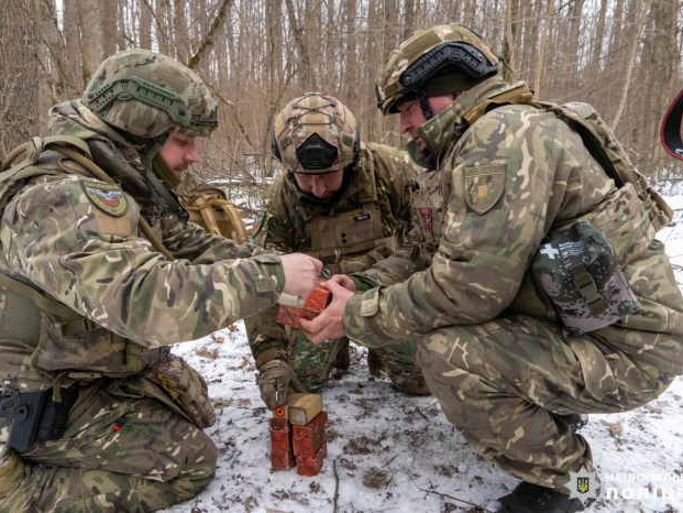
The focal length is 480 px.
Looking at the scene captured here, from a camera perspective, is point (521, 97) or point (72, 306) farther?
point (521, 97)

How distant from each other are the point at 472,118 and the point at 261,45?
365 inches

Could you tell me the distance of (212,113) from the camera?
8.05 ft

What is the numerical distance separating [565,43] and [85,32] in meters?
11.6

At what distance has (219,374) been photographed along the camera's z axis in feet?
11.9

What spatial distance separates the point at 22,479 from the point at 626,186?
2.95 metres

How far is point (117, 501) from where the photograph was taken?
2.16 meters

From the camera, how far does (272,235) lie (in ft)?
12.5

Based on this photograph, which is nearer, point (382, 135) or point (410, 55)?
point (410, 55)

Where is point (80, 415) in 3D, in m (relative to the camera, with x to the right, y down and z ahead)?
(-1.20, 0.73, 2.20)

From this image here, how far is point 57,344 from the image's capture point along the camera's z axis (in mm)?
2004

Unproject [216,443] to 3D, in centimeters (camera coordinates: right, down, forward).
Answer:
(-72, 107, 275)

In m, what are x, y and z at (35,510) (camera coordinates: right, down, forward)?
(-1.33, 1.10, 2.07)

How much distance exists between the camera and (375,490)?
234 centimetres

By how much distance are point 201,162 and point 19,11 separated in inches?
124

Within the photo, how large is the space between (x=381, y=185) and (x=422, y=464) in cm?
212

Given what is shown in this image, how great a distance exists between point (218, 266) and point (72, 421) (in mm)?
1081

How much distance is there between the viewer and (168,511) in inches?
86.7

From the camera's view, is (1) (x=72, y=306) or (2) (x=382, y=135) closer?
(1) (x=72, y=306)

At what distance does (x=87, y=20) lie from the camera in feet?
23.7

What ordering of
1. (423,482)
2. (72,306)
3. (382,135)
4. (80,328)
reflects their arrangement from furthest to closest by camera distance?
(382,135) → (423,482) → (80,328) → (72,306)

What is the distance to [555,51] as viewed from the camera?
12.4 m

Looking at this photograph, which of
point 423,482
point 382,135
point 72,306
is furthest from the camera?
point 382,135
